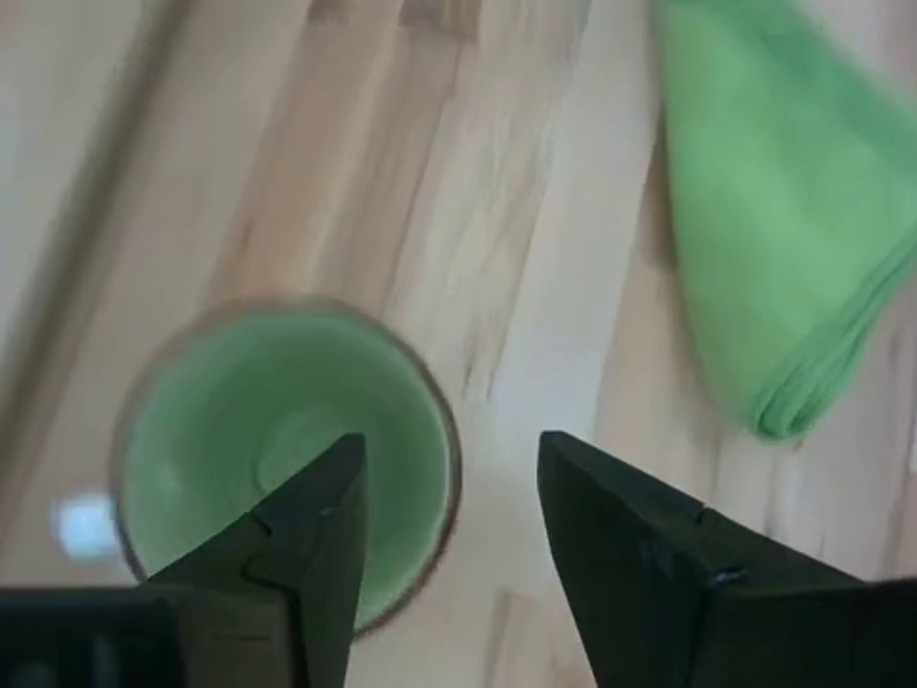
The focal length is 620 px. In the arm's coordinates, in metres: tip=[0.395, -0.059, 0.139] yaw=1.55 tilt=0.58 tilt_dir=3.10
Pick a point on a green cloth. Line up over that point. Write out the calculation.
Green cloth: pixel (818, 193)
Where the gripper would land: (431, 462)
Error right in the picture: about 0.166 m
Error up in the picture: about 0.110 m
Picture right, in the arm's axes = (cos(yaw), sin(yaw)) = (cos(1.55), sin(1.55)) = (0.021, 1.000)
Picture up, in the arm's axes = (-sin(yaw), cos(yaw)) = (-1.000, 0.021)
Move = error right * picture right + error up * picture up = 0.166 * (0.021, 1.000) + 0.110 * (-1.000, 0.021) = (-0.107, 0.168) m
Target = tip + move = (0.395, -0.059) + (-0.107, 0.168) = (0.288, 0.109) m
Distance to move = sqrt((-0.107)^2 + 0.168^2) = 0.199 m
Already lined up (within 0.02 m)? 0.199 >= 0.02, so no
